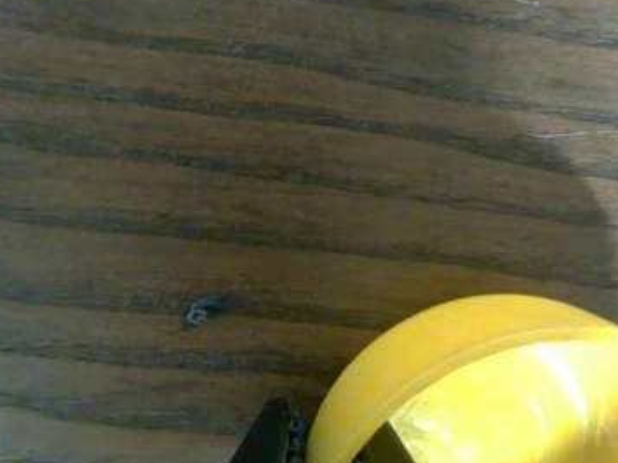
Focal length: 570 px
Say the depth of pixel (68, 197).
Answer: approximately 8.7 cm
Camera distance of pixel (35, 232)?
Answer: approximately 8.8 cm
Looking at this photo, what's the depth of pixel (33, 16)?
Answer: approximately 8.3 cm
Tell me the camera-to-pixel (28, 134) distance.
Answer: approximately 8.5 cm
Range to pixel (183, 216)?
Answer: approximately 9.0 cm
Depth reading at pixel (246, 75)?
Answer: approximately 8.7 cm
